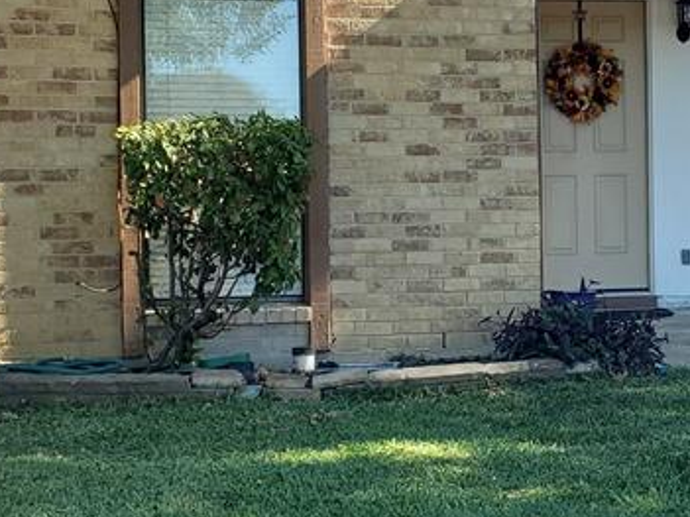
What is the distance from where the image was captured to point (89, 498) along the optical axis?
504 cm

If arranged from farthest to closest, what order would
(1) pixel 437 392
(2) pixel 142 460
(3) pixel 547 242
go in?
(3) pixel 547 242
(1) pixel 437 392
(2) pixel 142 460

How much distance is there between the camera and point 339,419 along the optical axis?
6330mm

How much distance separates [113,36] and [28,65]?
506 millimetres

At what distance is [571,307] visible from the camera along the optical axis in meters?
7.33

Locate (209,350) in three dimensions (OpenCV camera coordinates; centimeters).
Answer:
(-78, 54, 768)

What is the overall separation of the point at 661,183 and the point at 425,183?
2587 millimetres

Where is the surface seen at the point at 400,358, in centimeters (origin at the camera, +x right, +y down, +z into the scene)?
(34, 60, 752)

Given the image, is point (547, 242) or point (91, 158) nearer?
point (91, 158)

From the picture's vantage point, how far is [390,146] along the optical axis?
7729 mm

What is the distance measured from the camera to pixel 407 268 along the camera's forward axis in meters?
7.77

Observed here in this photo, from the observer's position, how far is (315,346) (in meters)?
7.72

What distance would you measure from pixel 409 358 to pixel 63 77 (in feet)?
8.64

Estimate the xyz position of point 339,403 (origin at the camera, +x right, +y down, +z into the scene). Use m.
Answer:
(-0.01, 0.77, 6.74)

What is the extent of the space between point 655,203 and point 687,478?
4804 mm

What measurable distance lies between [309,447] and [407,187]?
2.44 metres

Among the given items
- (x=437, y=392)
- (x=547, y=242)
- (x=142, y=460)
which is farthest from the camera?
(x=547, y=242)

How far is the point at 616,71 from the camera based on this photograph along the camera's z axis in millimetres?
9457

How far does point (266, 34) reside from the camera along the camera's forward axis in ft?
25.5

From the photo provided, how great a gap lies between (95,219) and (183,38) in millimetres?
1214

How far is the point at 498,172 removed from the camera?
7.77 metres

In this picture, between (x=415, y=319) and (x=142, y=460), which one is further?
(x=415, y=319)

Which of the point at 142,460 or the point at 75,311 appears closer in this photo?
the point at 142,460
